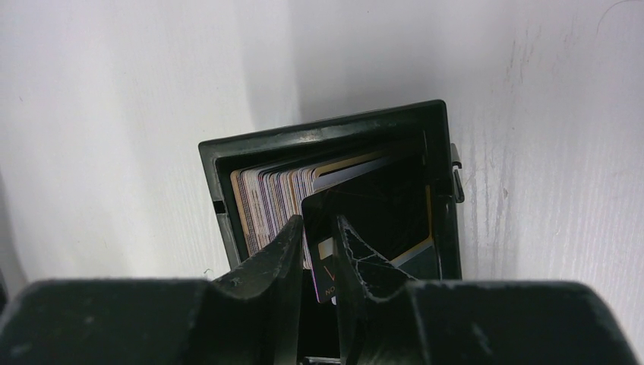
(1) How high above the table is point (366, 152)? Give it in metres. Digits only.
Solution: 0.068
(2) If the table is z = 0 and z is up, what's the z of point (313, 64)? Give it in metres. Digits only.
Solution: 0.000
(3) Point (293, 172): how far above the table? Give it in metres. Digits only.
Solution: 0.083
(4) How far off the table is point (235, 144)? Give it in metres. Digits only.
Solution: 0.076
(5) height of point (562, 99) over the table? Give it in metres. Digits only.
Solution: 0.000
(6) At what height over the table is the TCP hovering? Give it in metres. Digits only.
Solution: 0.083
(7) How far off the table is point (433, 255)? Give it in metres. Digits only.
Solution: 0.060
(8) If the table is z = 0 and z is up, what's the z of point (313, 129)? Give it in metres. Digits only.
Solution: 0.072
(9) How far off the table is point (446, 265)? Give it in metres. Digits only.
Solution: 0.061
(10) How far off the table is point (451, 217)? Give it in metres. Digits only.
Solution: 0.061
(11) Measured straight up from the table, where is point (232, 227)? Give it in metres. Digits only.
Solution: 0.079
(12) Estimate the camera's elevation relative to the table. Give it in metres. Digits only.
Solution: 0.214
